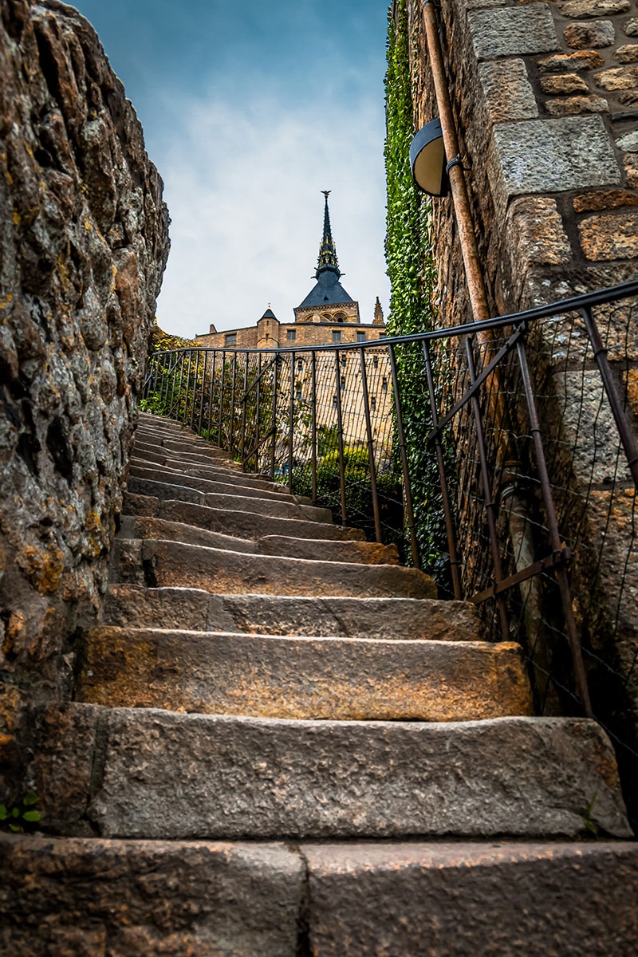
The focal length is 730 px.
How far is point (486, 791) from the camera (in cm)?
146.2
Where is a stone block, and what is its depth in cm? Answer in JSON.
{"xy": [301, 675], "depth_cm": 174.3}
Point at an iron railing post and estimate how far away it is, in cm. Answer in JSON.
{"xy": [554, 534], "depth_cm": 176.4}
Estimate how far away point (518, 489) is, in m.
2.25
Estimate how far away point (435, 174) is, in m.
3.09
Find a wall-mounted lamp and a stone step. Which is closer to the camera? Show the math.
Wall-mounted lamp: at (430, 159), depth ≈ 304.8 cm
Stone step: at (323, 779), depth ≈ 144.0 cm
Depths: 144.0 < 304.8
Closer to the camera: stone step
